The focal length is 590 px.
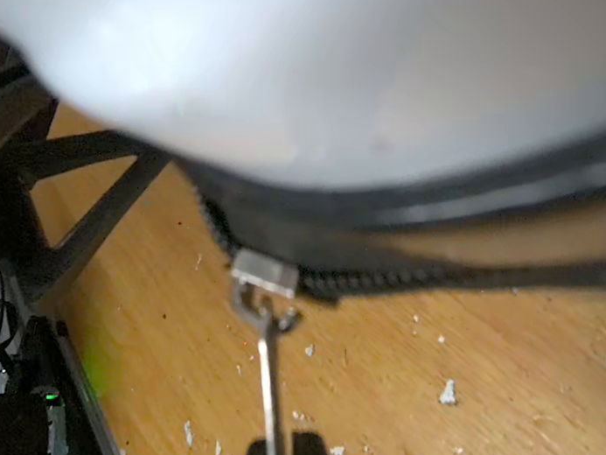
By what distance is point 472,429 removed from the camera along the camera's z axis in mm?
193

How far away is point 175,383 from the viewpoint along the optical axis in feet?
1.022

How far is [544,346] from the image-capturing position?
0.178 meters

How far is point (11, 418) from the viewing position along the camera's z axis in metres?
0.357

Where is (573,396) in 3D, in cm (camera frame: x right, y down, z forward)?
(7.1, 4.0, 17.2)

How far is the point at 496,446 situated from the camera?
187mm

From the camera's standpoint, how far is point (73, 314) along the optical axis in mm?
413

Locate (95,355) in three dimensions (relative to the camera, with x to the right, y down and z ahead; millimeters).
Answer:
(-133, 74, 380)

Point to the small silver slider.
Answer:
(263,272)

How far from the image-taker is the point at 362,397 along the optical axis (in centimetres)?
22.3

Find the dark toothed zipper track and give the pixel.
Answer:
(408, 283)

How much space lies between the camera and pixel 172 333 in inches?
12.55
